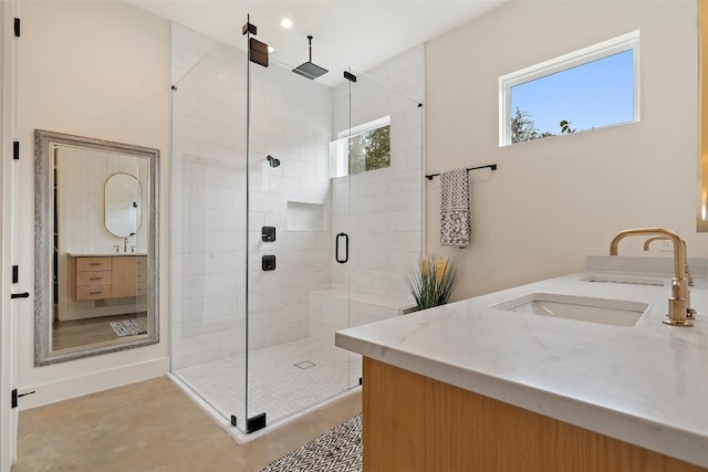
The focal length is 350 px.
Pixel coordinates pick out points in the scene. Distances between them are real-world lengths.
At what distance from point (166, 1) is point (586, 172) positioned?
328 centimetres

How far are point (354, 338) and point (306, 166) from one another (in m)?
2.95

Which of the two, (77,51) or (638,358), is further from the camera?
(77,51)

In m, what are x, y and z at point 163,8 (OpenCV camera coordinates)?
(-1.49, -1.78, 2.75)

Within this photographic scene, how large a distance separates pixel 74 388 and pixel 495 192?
3.34 m

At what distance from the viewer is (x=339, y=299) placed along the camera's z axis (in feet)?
11.4

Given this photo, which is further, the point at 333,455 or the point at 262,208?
the point at 262,208

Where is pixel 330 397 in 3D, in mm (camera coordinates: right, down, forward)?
(-162, 1103, 2414)

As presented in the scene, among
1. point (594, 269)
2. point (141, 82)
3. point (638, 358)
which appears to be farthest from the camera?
point (141, 82)

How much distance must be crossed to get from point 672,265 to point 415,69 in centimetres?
255

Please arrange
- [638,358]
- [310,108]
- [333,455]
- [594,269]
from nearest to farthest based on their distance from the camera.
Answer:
[638,358], [333,455], [594,269], [310,108]

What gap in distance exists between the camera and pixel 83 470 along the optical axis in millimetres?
1657

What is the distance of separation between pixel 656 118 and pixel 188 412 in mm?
3336

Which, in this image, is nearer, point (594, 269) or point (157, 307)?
point (594, 269)

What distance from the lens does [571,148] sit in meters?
2.41

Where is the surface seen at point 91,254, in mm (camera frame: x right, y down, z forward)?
(-1921, 137, 2584)

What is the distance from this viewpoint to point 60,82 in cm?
240

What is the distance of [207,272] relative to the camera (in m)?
2.77

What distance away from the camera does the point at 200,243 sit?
280 cm

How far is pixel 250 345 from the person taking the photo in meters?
3.06

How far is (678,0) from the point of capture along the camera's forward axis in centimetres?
202

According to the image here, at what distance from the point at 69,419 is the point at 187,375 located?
75cm

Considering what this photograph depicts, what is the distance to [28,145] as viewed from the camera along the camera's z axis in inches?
89.9
